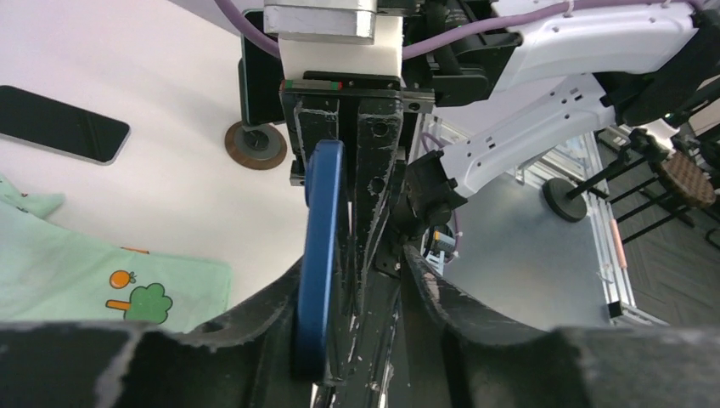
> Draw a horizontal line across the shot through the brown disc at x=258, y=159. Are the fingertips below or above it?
Below.
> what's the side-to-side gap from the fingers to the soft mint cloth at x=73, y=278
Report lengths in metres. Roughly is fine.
Left 0.29 m.
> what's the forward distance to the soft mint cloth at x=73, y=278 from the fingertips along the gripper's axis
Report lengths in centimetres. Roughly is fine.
10 cm.
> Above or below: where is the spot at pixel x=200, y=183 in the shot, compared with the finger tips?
Above.
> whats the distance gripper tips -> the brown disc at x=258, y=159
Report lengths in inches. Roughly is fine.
17 in.
